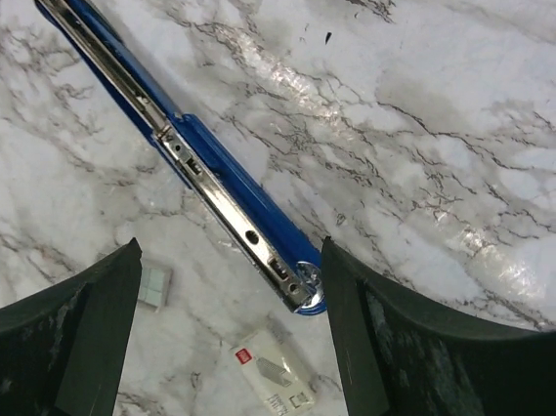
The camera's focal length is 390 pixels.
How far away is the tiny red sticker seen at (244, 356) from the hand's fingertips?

0.119 metres

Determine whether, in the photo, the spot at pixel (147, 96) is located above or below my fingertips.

above

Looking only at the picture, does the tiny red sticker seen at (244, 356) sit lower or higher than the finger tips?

lower

